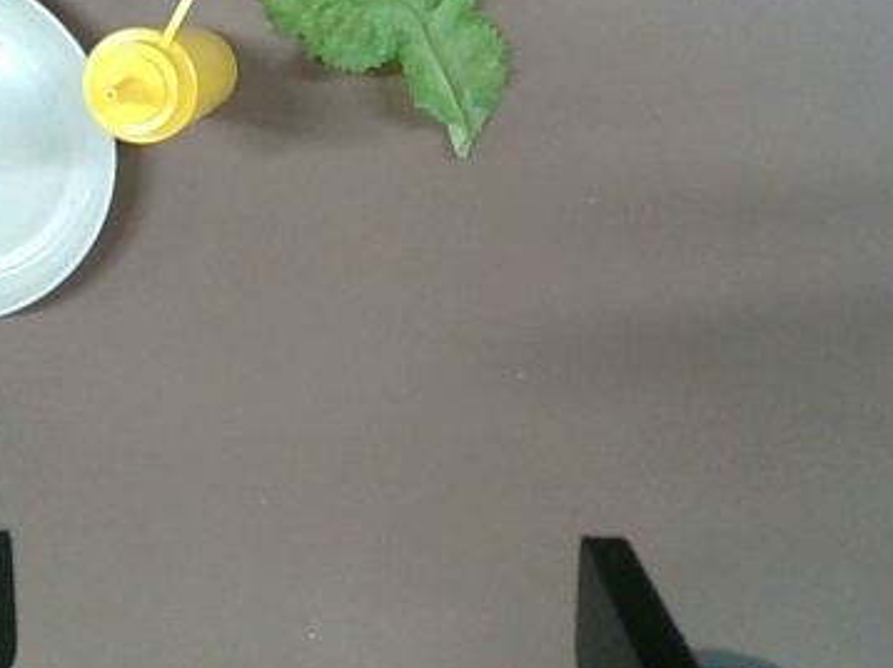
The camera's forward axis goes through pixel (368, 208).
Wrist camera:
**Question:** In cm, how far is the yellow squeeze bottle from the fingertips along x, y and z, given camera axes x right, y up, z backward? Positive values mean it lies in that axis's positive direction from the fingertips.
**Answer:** (-7.5, 11.1, -22.4)

